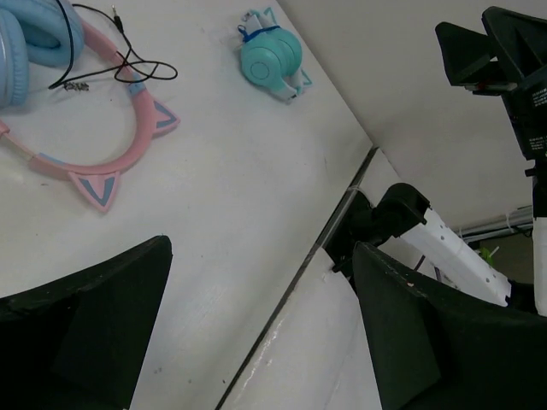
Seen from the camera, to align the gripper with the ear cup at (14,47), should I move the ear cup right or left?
Right.
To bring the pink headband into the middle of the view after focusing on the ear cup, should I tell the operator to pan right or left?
Right.
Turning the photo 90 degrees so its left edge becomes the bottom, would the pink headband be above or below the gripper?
Below.
